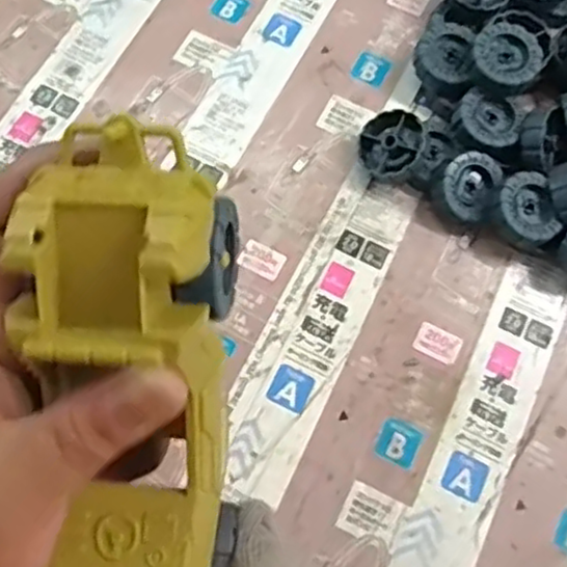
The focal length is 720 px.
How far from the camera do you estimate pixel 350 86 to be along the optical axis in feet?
1.369

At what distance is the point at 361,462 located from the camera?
36.2 centimetres

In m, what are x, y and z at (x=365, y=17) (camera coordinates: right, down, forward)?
(0.050, -0.163, 0.431)

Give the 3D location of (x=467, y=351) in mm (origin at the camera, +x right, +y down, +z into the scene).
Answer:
(96, 35, 378)

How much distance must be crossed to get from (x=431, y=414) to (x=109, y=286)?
0.720 ft

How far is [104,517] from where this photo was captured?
0.227 m

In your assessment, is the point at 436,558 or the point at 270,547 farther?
the point at 436,558

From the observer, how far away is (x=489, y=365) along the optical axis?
1.239 ft

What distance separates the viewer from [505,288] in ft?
1.276

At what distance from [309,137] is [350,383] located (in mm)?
140

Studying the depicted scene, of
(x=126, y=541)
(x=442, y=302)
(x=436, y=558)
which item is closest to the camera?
(x=126, y=541)

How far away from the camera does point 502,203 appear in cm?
37.2

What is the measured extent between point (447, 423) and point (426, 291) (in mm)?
69

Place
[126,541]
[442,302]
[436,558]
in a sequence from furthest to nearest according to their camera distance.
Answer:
[442,302], [436,558], [126,541]

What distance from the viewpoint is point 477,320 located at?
0.384m

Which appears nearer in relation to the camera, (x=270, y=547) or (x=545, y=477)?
(x=270, y=547)

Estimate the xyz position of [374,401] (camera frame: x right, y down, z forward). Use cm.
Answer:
(4.6, 5.9, 36.9)

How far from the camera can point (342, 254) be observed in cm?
38.8

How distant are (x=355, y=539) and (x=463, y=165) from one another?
19.8 centimetres

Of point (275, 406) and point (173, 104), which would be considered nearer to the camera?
point (275, 406)

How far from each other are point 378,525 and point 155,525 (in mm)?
160

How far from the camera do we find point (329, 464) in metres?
0.361

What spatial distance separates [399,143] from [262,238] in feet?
0.296
